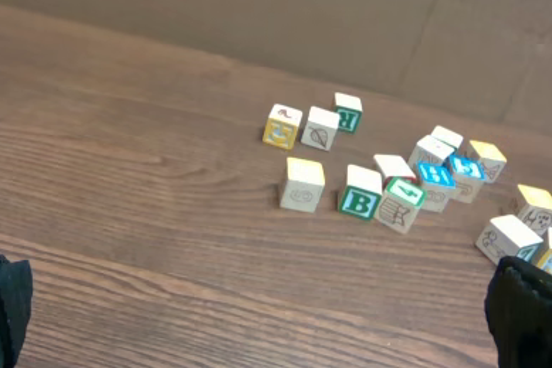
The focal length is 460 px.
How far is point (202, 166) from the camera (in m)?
0.407
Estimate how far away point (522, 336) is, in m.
0.071
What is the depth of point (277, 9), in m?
0.608
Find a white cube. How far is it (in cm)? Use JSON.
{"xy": [510, 239], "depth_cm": 36.0}
